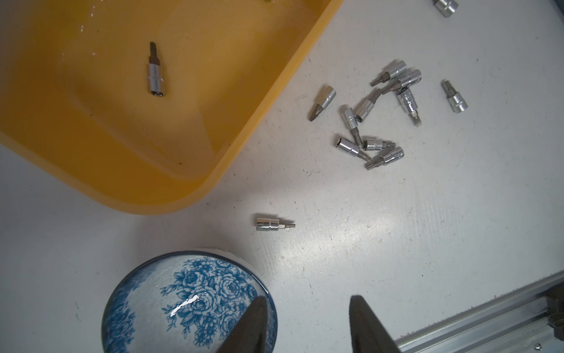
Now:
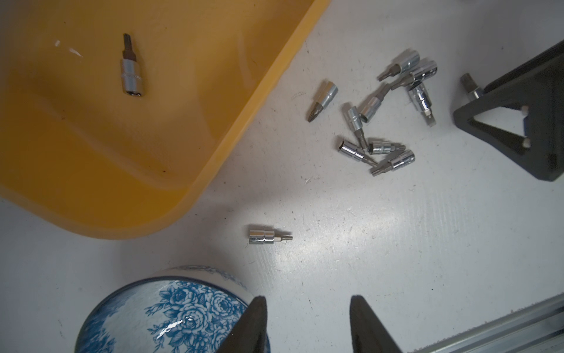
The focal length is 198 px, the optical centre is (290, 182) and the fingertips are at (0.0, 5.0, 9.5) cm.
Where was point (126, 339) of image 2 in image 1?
[144, 316]
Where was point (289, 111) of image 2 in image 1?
[293, 112]
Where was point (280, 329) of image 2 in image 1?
[283, 313]
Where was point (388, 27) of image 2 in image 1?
[379, 41]
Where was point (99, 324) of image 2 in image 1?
[124, 296]
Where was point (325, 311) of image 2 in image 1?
[325, 295]
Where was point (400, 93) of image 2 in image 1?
[390, 97]
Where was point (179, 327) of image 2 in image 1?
[190, 309]
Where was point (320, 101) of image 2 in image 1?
[320, 103]
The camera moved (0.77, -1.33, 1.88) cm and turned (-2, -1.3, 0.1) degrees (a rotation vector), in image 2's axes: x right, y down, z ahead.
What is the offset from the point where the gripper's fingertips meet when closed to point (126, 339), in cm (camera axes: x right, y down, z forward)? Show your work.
Same point in image 1: (144, 316)
Lens distortion: small
Without the rotation = (144, 316) rotated by (2, 1.3, -0.1) degrees = (154, 304)
Disparity in y = 304 - 339 = -35 px
Pixels from centre = 304 - 182 = 122 px
Depth = (focal length * move down - pixels from centre * move ahead) / disparity = (198 * (-1.33) - 122 * 1.88) / (-35) = (-263.34 - 229.36) / (-35) = -492.7 / (-35) = 14.1 cm
Right of the camera ~ -11.8 cm
Down from the camera ~ 10.5 cm
Offset = (right, down, depth) - fingertips = (-11.8, 10.5, 14.1) - (0.0, 5.0, 9.5) = (-11.8, 5.5, 4.6) cm
Would closing now pinch that exact spot? no
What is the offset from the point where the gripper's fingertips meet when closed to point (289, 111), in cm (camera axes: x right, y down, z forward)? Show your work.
Same point in image 1: (293, 112)
Lens distortion: small
Without the rotation = (293, 112) rotated by (2, 1.3, -0.1) degrees = (297, 104)
Disparity in x = 297 - 289 = 8 px, too small to triangulate
Estimated depth ~ 16.7 cm
Right of the camera ~ 0.0 cm
Down from the camera ~ -5.6 cm
Offset = (right, down, depth) - fingertips = (0.0, -5.6, 16.7) - (0.0, 5.0, 9.5) = (0.0, -10.6, 7.2) cm
Would closing now pinch that exact spot? no
